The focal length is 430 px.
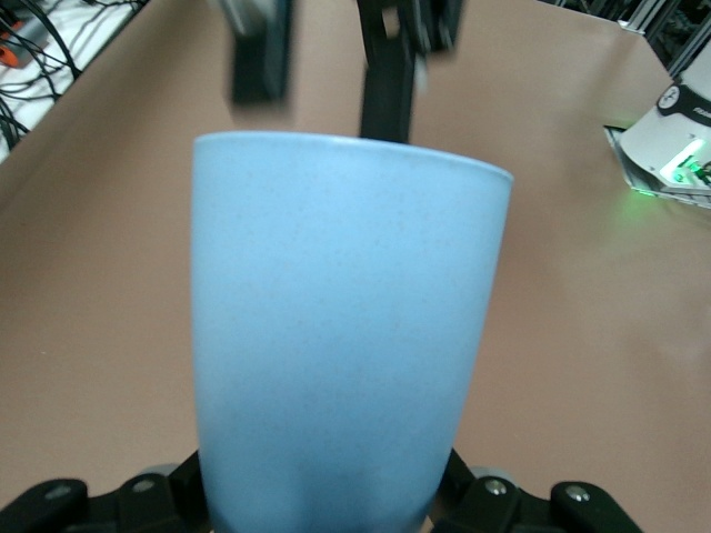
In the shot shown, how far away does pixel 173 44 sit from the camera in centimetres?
73.8

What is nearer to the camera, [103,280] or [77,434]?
[77,434]

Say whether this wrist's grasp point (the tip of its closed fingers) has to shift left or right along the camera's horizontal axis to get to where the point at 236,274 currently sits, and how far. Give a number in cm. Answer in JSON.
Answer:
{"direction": "left", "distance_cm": 1.7}

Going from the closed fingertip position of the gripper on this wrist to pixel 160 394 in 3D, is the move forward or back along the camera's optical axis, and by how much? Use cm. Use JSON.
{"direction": "forward", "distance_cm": 23.7}

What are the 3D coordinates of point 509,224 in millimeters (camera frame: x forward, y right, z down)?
(638, 223, -69)

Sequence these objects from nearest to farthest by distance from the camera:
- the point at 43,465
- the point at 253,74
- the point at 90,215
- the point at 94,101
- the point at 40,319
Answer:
the point at 253,74, the point at 43,465, the point at 40,319, the point at 90,215, the point at 94,101

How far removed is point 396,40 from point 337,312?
0.547 ft

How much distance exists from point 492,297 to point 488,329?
0.166 ft

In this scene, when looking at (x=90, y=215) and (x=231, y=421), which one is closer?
(x=231, y=421)

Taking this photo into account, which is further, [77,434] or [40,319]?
[40,319]

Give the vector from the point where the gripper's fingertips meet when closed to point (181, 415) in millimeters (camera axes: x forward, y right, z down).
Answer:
(230, -153, 71)

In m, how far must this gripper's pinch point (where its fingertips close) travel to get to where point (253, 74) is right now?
0.144

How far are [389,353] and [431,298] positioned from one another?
0.016 m

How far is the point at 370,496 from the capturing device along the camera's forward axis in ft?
0.353

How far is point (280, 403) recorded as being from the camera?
9.9cm

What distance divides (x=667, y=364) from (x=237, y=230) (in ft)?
2.047

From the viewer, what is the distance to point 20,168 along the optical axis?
523mm

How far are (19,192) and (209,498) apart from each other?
54.4 centimetres

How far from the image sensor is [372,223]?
8.9 cm

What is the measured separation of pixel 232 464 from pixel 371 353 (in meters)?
0.048

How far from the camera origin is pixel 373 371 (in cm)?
9.8

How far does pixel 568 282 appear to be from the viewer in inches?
23.29

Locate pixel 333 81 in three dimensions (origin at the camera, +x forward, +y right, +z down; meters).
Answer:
(0.767, -0.045, -0.339)

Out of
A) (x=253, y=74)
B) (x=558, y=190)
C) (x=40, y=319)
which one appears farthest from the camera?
(x=558, y=190)

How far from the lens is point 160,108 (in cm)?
63.7

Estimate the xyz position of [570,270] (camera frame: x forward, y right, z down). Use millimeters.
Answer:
(606, 299, -1)

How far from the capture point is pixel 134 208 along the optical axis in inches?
20.52
